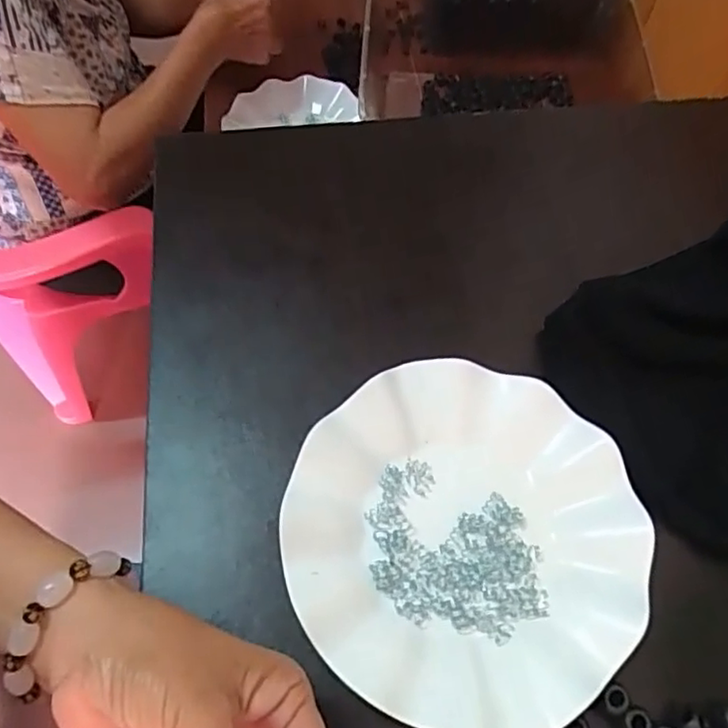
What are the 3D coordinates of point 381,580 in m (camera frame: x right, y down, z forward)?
(0.009, 0.113, 0.323)

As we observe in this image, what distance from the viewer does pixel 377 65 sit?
0.819m

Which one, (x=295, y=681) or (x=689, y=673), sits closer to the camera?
(x=295, y=681)

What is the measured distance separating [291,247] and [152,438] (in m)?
0.168

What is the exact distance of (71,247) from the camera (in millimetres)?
727

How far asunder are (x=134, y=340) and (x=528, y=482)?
108.8 cm

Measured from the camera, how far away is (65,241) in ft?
2.394

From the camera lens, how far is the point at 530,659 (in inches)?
11.95

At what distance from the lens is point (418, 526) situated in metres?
0.338

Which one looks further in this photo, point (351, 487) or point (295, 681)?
point (351, 487)

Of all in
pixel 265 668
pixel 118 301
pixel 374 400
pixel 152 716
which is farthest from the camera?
pixel 118 301

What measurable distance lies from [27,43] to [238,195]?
0.304 meters

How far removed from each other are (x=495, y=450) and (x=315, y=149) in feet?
0.863

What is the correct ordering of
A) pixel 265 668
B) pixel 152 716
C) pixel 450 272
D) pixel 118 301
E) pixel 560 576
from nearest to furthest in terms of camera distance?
pixel 152 716, pixel 265 668, pixel 560 576, pixel 450 272, pixel 118 301

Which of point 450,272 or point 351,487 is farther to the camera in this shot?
point 450,272

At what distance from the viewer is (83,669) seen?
232 mm

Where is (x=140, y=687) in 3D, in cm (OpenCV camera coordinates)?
(-7.9, 11.4, 21.9)

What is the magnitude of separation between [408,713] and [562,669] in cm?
7.7

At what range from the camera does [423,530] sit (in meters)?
0.337

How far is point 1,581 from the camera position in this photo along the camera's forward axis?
0.846 feet

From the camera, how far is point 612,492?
0.336m

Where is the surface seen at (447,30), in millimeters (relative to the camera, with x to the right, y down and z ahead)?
(114, -454, 850)

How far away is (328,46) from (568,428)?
67.3 centimetres
